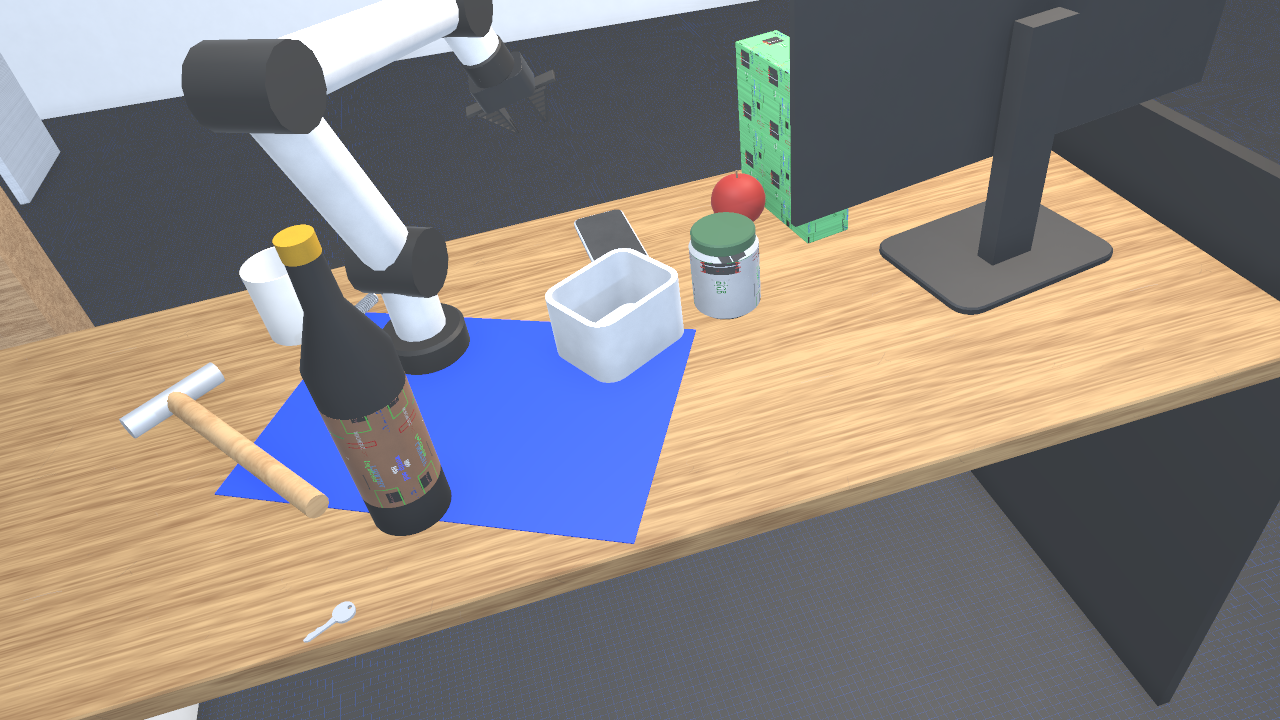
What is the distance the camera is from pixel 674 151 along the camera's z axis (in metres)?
2.815

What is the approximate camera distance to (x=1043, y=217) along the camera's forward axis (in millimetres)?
1043

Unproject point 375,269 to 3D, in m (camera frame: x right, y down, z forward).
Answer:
(-0.274, -0.094, 0.890)

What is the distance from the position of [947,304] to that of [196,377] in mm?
845

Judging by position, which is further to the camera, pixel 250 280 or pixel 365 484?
pixel 250 280

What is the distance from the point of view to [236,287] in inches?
98.18

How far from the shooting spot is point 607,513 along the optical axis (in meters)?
0.783

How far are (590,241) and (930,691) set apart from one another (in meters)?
0.870

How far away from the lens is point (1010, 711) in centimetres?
129.6

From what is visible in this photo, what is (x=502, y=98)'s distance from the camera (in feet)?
3.716

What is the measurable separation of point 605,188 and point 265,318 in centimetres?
175.9

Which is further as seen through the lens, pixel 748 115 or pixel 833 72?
pixel 748 115

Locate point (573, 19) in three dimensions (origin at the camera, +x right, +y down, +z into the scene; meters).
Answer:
(-0.292, -1.496, 3.775)

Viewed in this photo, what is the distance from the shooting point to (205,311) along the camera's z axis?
1.125 m

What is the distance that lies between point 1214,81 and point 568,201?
209.1 centimetres

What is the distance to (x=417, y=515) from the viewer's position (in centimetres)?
77.9

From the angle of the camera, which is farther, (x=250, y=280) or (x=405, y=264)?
(x=250, y=280)

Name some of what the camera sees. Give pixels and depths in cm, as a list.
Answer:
- key (337, 616): 72.9 cm
- hammer (224, 437): 88.8 cm
